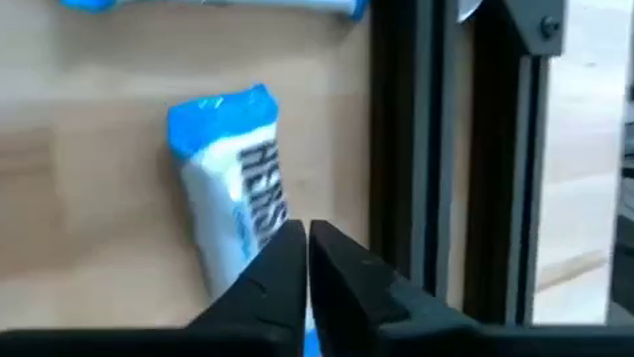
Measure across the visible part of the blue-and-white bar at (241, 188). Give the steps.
Real size ≈ 2.8 cm
Opposite edges: (188, 203), (279, 178)
Apparent size = sqrt((279 - 188)^2 + (203 - 178)^2) = 94 px
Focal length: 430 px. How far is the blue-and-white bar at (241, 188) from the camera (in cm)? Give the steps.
Distance from the camera = focal length * real size / apparent size = 430 * 2.8 / 94 = 12.8 cm
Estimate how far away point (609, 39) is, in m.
0.214
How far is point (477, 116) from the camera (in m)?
0.169
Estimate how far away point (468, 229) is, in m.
0.178
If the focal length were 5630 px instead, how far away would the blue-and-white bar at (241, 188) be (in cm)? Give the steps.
Distance from the camera = focal length * real size / apparent size = 5630 * 2.8 / 94 = 167.7 cm
